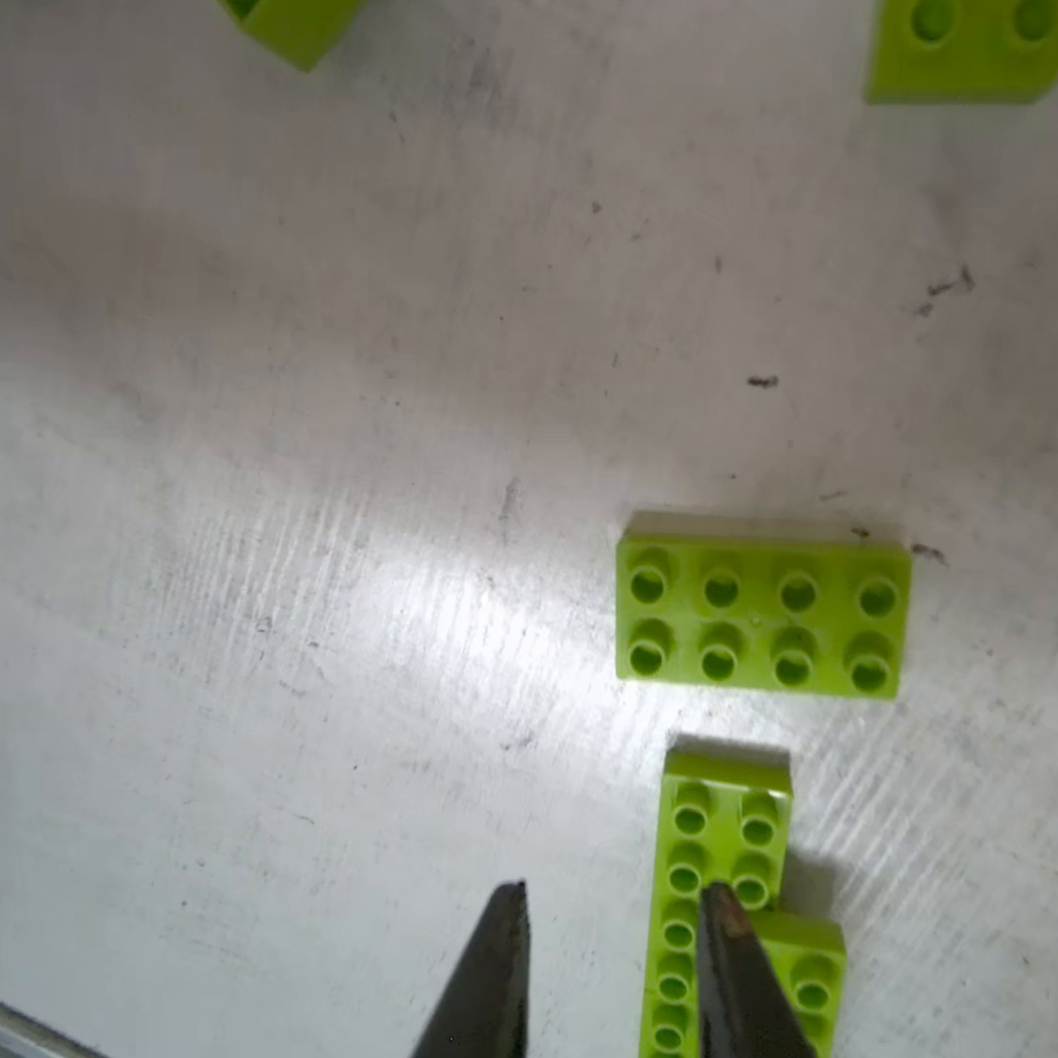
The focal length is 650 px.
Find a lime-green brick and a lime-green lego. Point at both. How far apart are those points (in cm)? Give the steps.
Lime-green brick: at (300, 42), depth ≈ 13.2 cm
Lime-green lego: at (784, 616), depth ≈ 14.5 cm
Offset across the image ≈ 15.0 cm
Depth offset = 14.5 - 13.2 = 1.3 cm
Distance = sqrt(offset across the image^2 + depth offset^2) = sqrt(15.0^2 + 1.3^2) = 15.1 cm
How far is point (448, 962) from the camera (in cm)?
19.7
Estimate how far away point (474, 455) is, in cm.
15.8
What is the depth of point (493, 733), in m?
0.176
